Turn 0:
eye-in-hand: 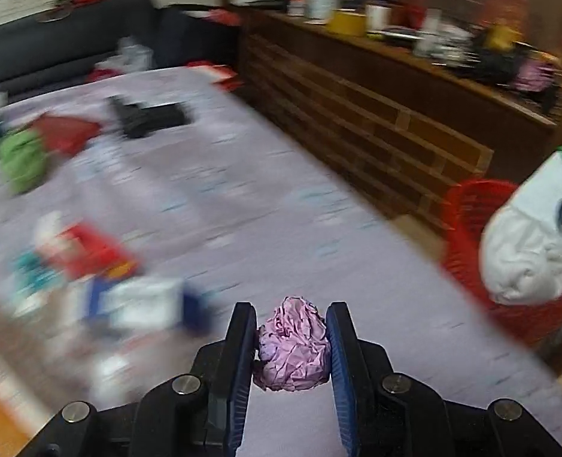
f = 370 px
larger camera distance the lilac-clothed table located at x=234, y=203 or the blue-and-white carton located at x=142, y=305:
lilac-clothed table
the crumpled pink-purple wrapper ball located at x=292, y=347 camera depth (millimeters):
102
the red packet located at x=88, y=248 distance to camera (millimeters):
290
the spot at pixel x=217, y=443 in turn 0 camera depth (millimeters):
68
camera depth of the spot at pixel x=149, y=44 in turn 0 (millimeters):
1286
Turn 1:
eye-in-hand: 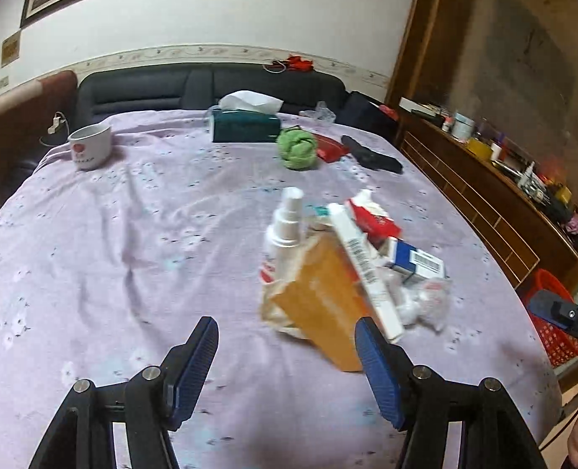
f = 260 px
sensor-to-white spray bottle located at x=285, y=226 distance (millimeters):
198
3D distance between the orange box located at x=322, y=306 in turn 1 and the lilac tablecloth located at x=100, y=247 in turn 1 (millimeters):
241
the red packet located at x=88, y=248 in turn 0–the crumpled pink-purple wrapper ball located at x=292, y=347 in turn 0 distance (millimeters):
255
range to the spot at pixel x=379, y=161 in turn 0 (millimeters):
859
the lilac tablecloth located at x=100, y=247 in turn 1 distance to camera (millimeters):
228
